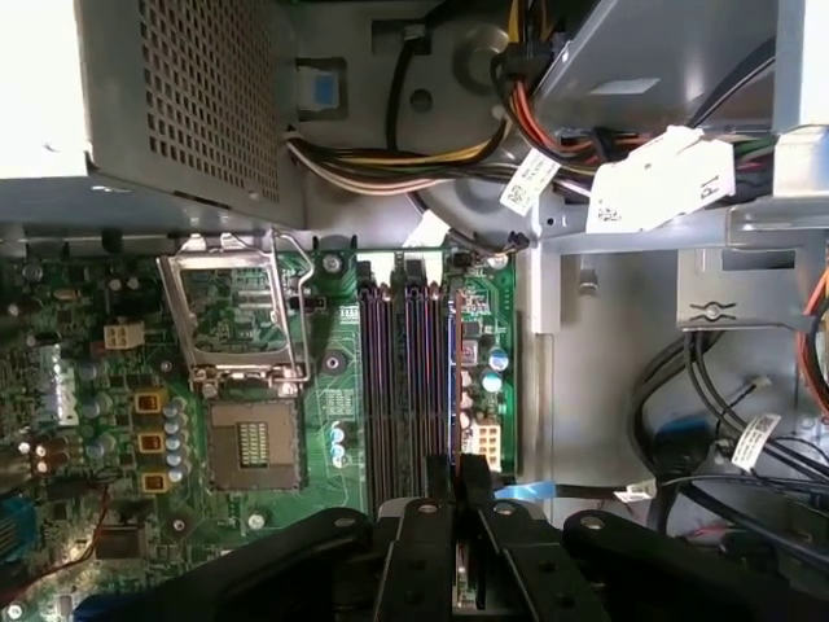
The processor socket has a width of 4.0 cm.
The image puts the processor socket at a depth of 23.0 cm.
